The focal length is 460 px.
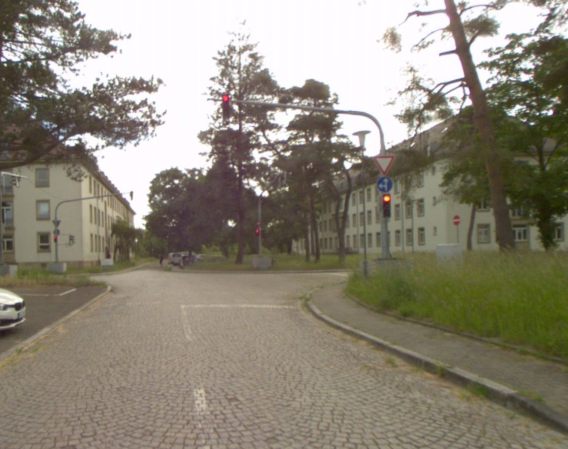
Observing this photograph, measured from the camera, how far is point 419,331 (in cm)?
920

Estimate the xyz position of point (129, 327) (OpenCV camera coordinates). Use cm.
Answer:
(-361, 237, 997)

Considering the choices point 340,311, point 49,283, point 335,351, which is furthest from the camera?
point 49,283

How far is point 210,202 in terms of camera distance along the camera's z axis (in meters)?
43.3

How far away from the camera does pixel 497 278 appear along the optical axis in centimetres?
856

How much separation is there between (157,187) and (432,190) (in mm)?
32902

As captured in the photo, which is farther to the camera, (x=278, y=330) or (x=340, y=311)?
(x=340, y=311)

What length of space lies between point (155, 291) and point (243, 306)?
6665 millimetres

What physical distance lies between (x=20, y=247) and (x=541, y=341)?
160 ft

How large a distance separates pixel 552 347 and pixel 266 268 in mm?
32508

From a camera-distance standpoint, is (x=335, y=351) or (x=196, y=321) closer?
(x=335, y=351)

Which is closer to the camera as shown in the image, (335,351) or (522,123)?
(335,351)

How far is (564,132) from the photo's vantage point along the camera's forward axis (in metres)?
28.6

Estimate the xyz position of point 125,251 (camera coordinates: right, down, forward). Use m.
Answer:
(-24.39, 3.94, 66.07)

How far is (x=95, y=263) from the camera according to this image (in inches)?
2021

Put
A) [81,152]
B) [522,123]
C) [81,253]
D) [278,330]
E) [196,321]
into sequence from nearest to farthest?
1. [278,330]
2. [196,321]
3. [81,152]
4. [522,123]
5. [81,253]

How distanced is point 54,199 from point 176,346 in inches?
1732

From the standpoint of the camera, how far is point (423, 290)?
1077 centimetres

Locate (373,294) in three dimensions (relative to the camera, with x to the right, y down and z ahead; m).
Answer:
(2.26, 1.92, 12.99)

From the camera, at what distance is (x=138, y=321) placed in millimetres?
10782

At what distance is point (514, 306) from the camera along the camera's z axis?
27.4 ft

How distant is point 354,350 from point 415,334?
5.12 feet

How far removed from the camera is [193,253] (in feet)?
190
